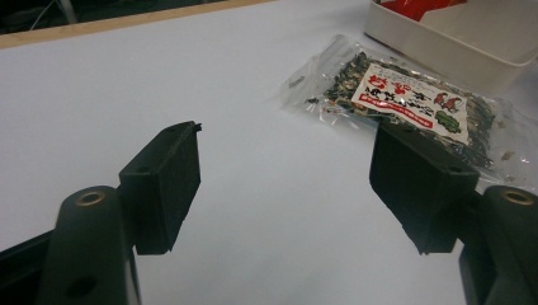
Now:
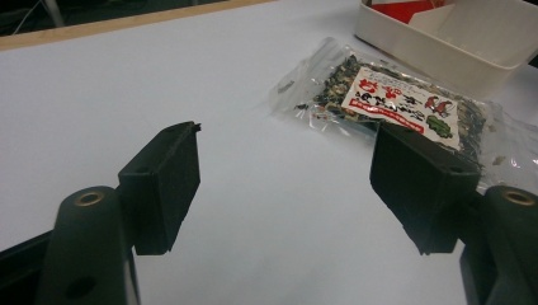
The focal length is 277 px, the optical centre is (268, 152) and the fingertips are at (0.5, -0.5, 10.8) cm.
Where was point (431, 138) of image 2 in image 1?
[440, 133]
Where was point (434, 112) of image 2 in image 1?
[443, 108]
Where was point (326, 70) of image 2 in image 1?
[336, 66]
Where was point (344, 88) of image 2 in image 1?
[354, 83]
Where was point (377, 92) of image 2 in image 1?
[387, 88]
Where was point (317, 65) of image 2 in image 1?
[328, 61]
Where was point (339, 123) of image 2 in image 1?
[349, 117]
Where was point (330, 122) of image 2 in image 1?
[340, 116]
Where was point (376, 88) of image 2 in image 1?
[385, 84]
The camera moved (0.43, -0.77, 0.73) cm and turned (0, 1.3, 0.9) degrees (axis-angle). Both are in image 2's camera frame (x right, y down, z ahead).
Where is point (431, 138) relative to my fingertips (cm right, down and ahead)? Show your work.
Same point in image 1: (440, 133)
Lens distortion: small
Without the rotation = (440, 133) rotated by (0, -1.3, -0.9) degrees = (431, 131)
Shift in y = 131 − 138 = -7 px, too small to triangulate
Depth ≈ 26.5 cm
Right of the camera ≈ 15.8 cm
Down from the camera ≈ -1.4 cm
Offset = (right, down, depth) − fingertips = (15.8, -1.4, 26.5) − (0.5, -0.5, 10.8) = (15.3, -0.9, 15.7) cm
Between the fingers? no
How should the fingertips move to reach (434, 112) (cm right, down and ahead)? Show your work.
Same point in image 1: (443, 108)
Lens distortion: small
Without the rotation = (443, 108) rotated by (0, -1.3, -0.9) degrees = (434, 106)
Shift in y = 106 − 112 = -6 px, too small to triangulate
Depth ≈ 30.2 cm
Right of the camera ≈ 18.3 cm
Down from the camera ≈ -4.4 cm
Offset = (right, down, depth) − fingertips = (18.3, -4.4, 30.2) − (0.5, -0.5, 10.8) = (17.8, -3.9, 19.4) cm
Between the fingers? no
